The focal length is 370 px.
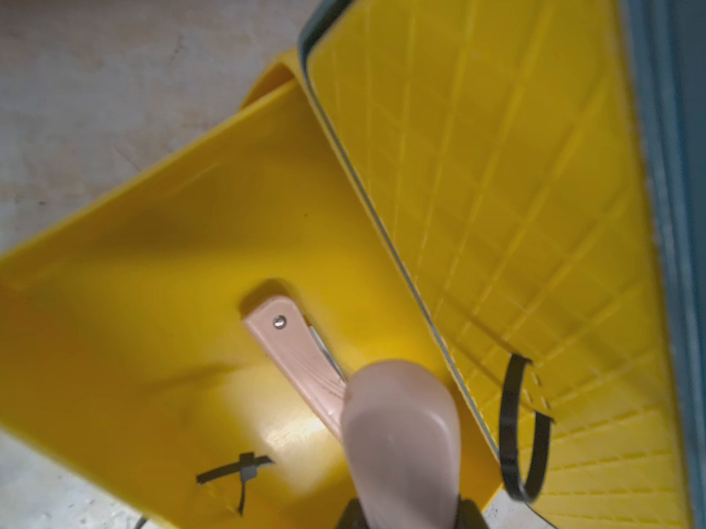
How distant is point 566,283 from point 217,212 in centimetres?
13.4

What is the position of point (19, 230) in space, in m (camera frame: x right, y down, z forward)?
(-0.106, -0.009, 0.135)

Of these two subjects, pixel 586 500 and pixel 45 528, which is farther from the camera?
pixel 45 528

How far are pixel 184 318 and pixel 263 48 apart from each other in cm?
10.8

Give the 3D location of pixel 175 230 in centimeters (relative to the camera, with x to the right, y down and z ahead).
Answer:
(-6.7, -1.1, 15.3)

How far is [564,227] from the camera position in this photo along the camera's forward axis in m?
0.06

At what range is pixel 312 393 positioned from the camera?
0.582 ft

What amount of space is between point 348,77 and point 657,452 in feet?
0.33

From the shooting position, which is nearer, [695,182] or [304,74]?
[695,182]

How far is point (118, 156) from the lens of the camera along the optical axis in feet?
0.48

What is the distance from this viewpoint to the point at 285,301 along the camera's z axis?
0.17m

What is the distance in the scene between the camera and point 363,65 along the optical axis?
2.95 inches

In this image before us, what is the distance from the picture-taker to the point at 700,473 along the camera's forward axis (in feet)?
0.20

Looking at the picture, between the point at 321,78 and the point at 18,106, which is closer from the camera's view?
the point at 321,78

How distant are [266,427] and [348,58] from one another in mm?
155

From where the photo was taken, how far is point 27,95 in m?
0.13

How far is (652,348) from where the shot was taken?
56 millimetres

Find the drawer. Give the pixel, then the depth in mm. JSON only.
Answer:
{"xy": [117, 294], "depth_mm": 147}
